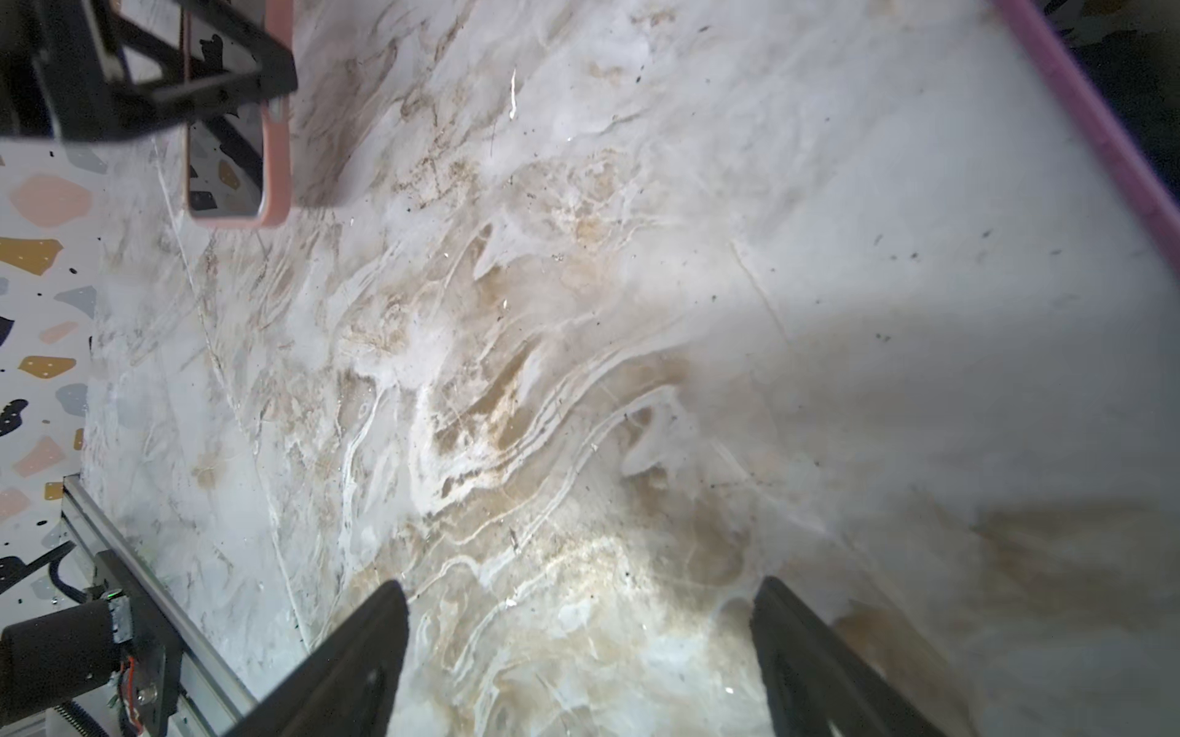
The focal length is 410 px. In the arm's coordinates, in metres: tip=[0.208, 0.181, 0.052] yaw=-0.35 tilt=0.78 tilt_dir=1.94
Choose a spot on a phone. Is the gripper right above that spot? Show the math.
Phone: pixel (235, 144)
Spot straight below the gripper: (645, 551)
Error right in the picture ≈ -0.174 m
Error up in the picture ≈ 0.153 m
Picture right, in the arm's axes = (cos(yaw), sin(yaw)) = (cos(-0.35), sin(-0.35)) = (0.939, -0.343)
Picture up, in the arm's axes = (-sin(yaw), cos(yaw)) = (0.343, 0.939)
Move = error right × picture right + error up × picture up = -0.174 × (0.939, -0.343) + 0.153 × (0.343, 0.939) = (-0.111, 0.203) m
Goal = tip + move = (0.208, 0.181) + (-0.111, 0.203) = (0.097, 0.384) m
Length of the move = √((-0.111)² + 0.203²) = 0.231 m
Lined up (within 0.02 m)? 0.231 ≥ 0.02, so no
